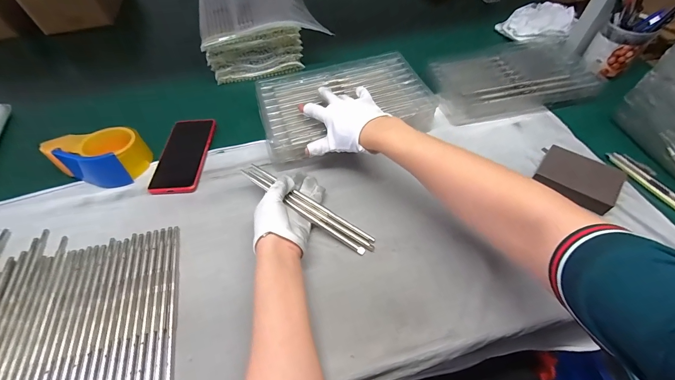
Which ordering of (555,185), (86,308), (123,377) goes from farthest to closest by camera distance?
(555,185) > (86,308) > (123,377)

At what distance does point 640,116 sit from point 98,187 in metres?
0.858

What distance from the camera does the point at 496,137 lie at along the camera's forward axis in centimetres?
51.1

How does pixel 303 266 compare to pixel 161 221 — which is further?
pixel 161 221

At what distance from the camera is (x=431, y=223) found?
421 mm

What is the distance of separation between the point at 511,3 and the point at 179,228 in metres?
0.937

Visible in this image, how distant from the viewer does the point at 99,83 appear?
84.2cm

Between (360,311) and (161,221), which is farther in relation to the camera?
(161,221)

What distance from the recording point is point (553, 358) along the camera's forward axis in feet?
1.501

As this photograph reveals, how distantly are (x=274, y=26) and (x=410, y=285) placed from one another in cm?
50.8

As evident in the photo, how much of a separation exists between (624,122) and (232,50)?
694 millimetres

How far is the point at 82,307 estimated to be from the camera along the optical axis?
36.0cm

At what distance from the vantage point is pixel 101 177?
46.2 centimetres

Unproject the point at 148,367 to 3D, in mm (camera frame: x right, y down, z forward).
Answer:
(-210, 197, 323)

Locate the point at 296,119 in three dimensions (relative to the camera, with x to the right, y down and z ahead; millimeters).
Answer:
(-70, -118, 497)

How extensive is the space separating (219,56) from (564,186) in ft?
2.055

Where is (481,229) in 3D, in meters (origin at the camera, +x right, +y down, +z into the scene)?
(0.155, 0.043, 0.320)

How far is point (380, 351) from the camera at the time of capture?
13.19 inches

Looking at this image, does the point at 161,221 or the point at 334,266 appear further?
the point at 161,221

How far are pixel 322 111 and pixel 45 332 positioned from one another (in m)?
0.443

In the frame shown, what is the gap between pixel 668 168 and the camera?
447 mm

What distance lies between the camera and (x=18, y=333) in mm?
341

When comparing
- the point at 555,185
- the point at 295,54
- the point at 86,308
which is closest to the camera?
the point at 86,308
